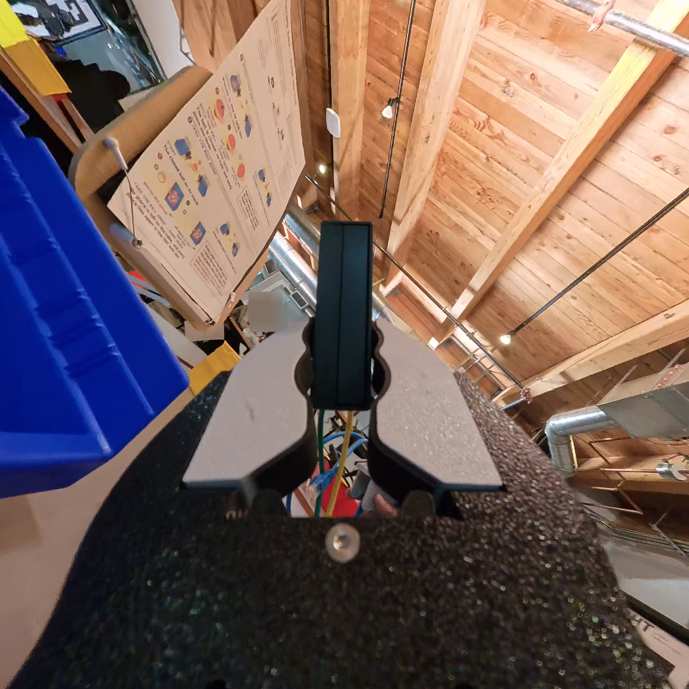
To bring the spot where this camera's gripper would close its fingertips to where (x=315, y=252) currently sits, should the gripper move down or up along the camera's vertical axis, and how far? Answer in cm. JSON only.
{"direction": "up", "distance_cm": 157.8}

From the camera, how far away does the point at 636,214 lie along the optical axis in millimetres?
2004

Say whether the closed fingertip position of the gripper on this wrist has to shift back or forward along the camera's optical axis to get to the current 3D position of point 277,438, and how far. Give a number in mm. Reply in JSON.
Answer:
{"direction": "back", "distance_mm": 72}

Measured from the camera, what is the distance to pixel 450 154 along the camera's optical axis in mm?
2874

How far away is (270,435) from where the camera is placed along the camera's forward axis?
0.236 feet

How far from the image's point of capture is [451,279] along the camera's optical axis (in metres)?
3.90

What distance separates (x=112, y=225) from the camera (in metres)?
0.30

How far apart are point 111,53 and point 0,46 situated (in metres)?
5.44

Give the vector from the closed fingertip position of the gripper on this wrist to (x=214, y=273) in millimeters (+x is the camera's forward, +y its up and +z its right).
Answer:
(337, 108, -216)

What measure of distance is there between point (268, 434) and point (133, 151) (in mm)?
363

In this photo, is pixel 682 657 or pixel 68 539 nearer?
pixel 68 539

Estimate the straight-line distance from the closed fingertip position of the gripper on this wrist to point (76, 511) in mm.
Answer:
208

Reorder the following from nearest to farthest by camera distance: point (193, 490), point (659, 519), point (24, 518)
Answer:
point (193, 490) < point (24, 518) < point (659, 519)

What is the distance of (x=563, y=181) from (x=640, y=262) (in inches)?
33.84

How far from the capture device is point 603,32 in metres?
1.68

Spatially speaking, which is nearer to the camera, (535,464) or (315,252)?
(535,464)

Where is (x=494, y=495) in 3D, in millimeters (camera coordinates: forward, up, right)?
(60, -31, 31)

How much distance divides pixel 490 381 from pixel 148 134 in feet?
16.08

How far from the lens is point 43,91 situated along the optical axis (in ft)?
3.87

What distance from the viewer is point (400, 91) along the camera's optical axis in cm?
286.5

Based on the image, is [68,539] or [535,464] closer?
[535,464]

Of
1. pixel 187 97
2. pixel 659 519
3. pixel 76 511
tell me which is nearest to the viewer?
pixel 76 511

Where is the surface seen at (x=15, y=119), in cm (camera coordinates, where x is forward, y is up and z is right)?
(22.9, 17.8, -26.1)

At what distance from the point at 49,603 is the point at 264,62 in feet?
1.98

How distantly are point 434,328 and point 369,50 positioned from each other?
3.59 m

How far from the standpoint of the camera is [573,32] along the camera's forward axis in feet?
5.81

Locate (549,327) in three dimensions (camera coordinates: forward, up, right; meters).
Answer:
(3.096, 0.183, 2.197)
